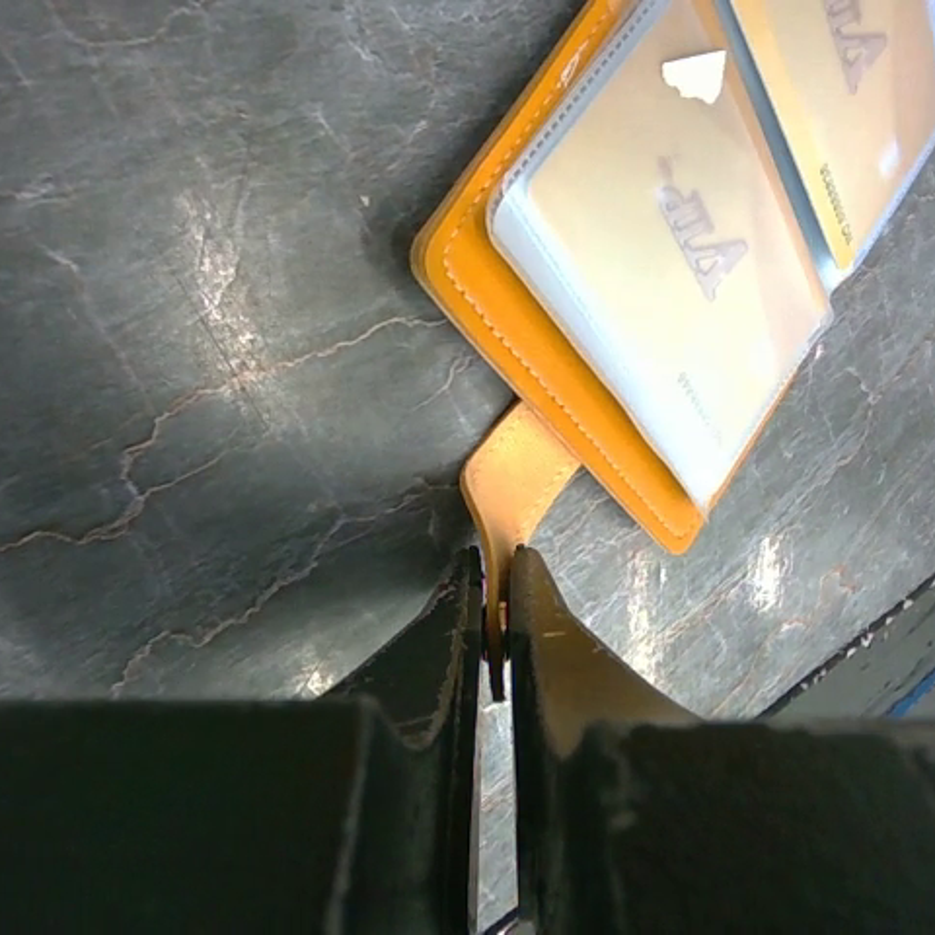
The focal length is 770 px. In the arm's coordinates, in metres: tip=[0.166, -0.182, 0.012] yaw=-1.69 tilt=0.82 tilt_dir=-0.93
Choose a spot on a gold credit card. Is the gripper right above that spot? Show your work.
Gold credit card: at (641, 215)
Where the gripper would land: (476, 558)
Error right in the image ≈ 0.028 m
Error up in the image ≈ 0.066 m
Image right, in the arm's axes = (cos(yaw), sin(yaw)) = (cos(-1.69), sin(-1.69)) = (-0.119, -0.993)
Image up, in the arm's axes = (-sin(yaw), cos(yaw)) = (0.993, -0.119)
Move = error right × image right + error up × image up = 0.028 × (-0.119, -0.993) + 0.066 × (0.993, -0.119) = (0.062, -0.036) m
Goal = tip + move = (0.166, -0.182) + (0.062, -0.036) = (0.228, -0.218) m
Length of the move = √(0.062² + (-0.036)²) = 0.072 m
Lined up (within 0.02 m)? 0.072 ≥ 0.02, so no
